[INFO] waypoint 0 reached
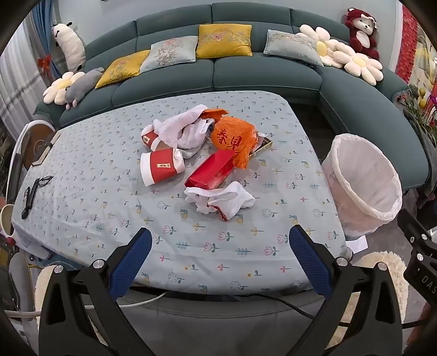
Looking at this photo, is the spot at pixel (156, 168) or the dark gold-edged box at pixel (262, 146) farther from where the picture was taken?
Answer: the dark gold-edged box at pixel (262, 146)
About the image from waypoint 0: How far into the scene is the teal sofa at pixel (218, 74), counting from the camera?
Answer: about 84.4 centimeters
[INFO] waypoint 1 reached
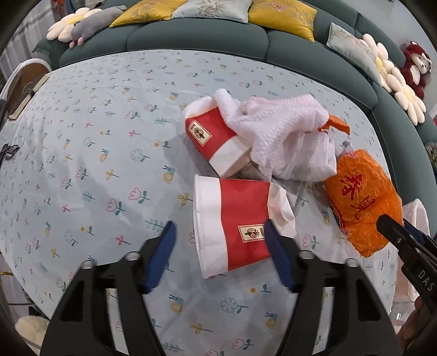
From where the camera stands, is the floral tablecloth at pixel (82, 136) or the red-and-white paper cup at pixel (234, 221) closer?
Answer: the red-and-white paper cup
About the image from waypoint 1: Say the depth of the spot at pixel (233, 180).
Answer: about 14.2 centimeters
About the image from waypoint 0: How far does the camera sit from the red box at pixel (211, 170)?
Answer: about 28.8 centimeters
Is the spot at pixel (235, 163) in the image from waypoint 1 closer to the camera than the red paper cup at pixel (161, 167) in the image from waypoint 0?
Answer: yes
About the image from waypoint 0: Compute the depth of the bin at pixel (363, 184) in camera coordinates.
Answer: about 39.0 centimeters
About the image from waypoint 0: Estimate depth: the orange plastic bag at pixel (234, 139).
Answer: about 32.7 centimeters
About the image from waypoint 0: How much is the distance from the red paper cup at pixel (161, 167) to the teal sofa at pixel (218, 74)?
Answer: about 79.5 centimeters
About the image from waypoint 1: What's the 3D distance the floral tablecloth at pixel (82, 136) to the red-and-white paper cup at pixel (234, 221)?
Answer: about 24.5 centimeters
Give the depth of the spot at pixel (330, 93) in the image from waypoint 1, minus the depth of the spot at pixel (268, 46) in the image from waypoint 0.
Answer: -58.0 centimeters
